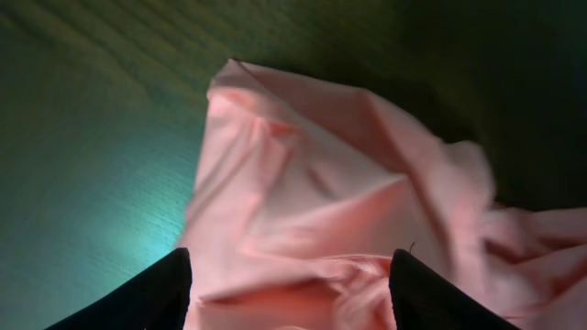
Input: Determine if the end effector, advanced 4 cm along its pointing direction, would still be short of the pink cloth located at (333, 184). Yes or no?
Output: Yes.
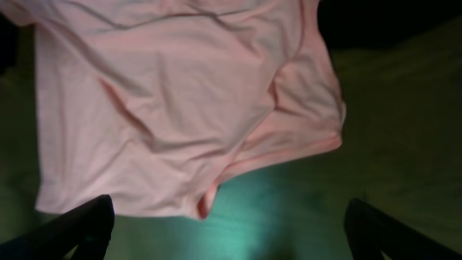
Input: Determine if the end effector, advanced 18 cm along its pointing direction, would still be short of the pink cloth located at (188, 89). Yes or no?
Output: Yes.
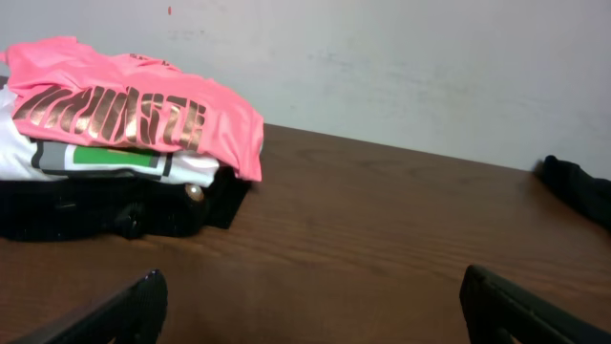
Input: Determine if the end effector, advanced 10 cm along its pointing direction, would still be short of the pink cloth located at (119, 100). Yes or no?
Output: Yes.
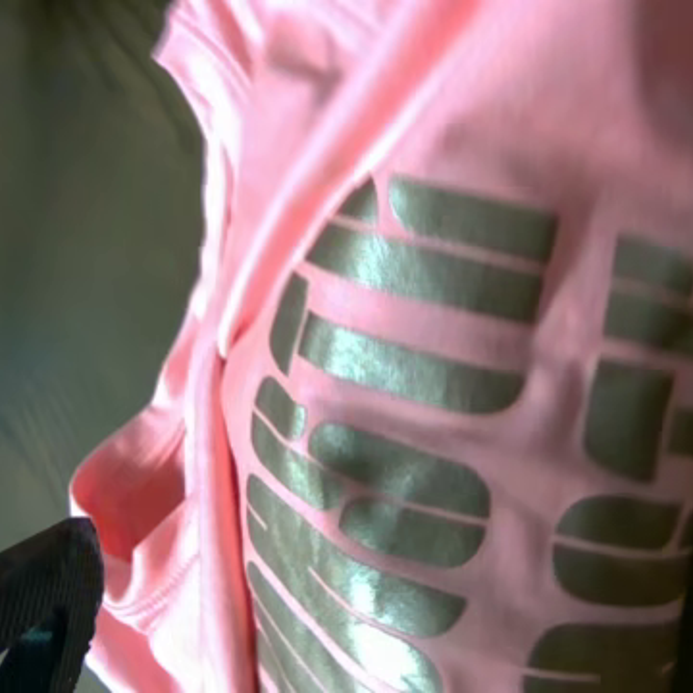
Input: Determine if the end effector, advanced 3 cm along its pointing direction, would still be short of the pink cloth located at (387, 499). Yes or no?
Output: No.
